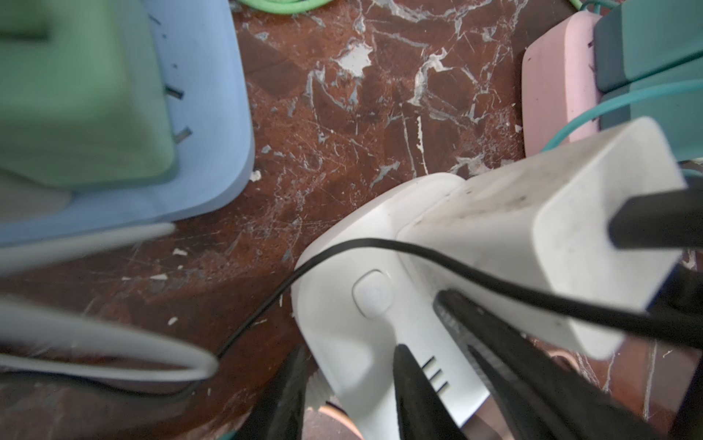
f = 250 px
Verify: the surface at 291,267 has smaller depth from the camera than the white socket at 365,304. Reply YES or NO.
NO
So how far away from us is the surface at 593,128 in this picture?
14.5 cm
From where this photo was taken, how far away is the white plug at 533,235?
4.6 cm
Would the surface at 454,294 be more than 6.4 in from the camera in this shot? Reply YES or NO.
NO
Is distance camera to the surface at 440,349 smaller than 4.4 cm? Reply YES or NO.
NO
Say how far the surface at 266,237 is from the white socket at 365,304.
5.3 cm
